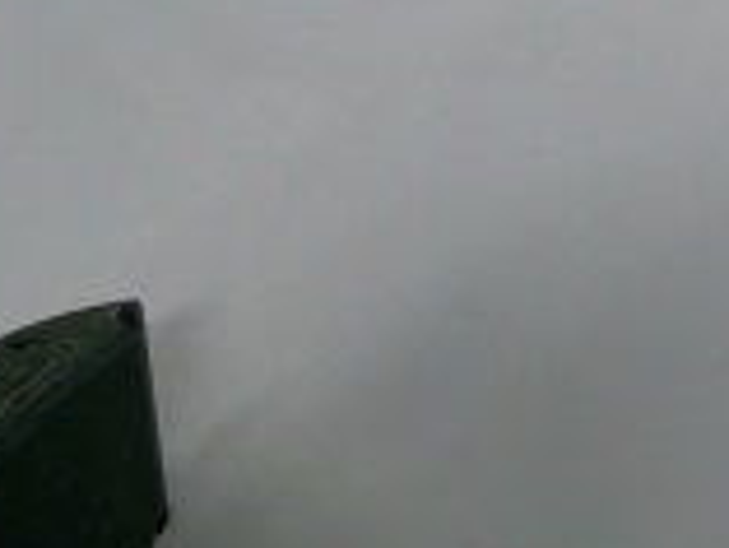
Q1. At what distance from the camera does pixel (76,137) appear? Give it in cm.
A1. 12.8

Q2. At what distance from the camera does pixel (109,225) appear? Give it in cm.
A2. 12.2

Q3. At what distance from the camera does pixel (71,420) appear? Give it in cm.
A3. 7.6

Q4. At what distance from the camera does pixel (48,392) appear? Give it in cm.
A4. 7.5

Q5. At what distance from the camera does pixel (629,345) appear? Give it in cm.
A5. 10.4

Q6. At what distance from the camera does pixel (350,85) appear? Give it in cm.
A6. 12.5

